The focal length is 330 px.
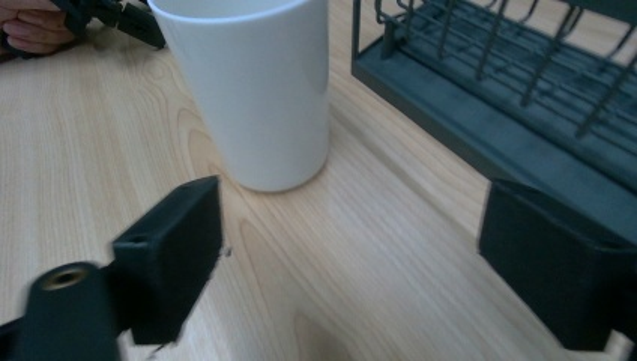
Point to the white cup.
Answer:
(251, 91)

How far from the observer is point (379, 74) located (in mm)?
234

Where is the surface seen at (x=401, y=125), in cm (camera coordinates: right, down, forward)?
(5.7, -3.8, 22.0)

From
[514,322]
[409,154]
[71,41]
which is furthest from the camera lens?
[71,41]

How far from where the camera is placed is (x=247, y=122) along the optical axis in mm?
145

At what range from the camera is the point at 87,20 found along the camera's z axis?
254 mm

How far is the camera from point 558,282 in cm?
6.9

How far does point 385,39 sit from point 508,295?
179mm

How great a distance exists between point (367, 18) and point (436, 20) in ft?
0.318

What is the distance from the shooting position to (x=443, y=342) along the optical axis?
0.135 meters

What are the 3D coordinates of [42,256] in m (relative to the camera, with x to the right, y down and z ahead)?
(-0.145, 0.040, 0.171)

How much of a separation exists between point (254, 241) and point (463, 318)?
0.343ft

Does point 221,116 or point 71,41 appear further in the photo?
point 71,41

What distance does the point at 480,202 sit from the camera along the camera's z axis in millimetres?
178

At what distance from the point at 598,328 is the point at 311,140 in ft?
0.426

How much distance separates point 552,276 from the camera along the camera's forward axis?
0.230ft

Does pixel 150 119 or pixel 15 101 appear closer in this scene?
pixel 150 119

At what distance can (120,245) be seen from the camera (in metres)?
0.061
